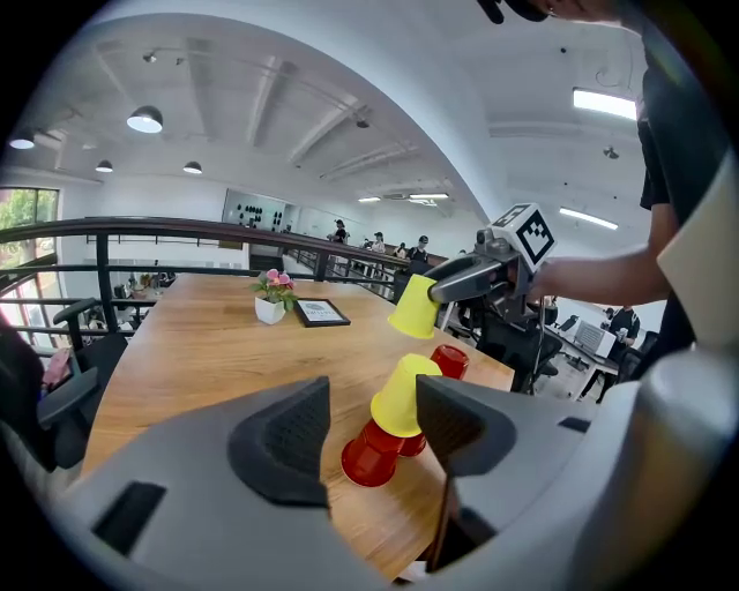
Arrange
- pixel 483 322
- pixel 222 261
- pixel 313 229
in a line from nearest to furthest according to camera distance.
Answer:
pixel 483 322 → pixel 222 261 → pixel 313 229

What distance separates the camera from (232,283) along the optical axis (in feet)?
2.021

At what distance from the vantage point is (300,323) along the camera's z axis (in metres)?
0.493

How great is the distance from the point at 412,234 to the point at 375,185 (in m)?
1.953

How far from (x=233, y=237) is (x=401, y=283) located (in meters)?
1.259

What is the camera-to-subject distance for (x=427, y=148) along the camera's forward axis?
1.334 metres

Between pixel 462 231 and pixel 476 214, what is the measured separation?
6.089ft

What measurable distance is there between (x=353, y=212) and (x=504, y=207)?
165.70 inches

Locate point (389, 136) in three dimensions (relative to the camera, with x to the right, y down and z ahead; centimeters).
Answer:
(38.3, -309.0, 273.1)

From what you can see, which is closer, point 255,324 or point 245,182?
point 255,324

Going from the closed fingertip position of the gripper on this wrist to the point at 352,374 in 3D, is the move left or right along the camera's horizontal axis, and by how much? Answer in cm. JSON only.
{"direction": "left", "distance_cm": 4.5}

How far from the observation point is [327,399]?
9.3 cm

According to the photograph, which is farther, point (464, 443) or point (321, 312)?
point (321, 312)

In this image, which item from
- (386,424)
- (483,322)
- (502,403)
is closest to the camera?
(502,403)

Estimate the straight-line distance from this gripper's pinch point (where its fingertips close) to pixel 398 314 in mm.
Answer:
130

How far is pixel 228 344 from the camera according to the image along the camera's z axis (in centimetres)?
30.7

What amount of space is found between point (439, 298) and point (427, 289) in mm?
21

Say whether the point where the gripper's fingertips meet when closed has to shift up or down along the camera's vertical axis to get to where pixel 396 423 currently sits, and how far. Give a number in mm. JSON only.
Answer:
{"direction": "down", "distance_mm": 88}

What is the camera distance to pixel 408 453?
0.195 meters

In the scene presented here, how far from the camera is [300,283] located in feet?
2.881

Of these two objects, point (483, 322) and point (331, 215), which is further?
point (331, 215)

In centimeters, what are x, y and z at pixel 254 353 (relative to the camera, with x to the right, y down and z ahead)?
(-24.1, 12.6, 31.5)

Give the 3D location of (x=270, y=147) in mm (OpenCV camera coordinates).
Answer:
(-2692, -3978, 3504)

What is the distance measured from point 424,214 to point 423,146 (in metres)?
3.845

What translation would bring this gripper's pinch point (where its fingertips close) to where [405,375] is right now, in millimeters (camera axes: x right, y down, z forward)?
(28, 30, 56)

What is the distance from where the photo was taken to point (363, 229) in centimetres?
534.6

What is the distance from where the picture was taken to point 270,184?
14.054ft
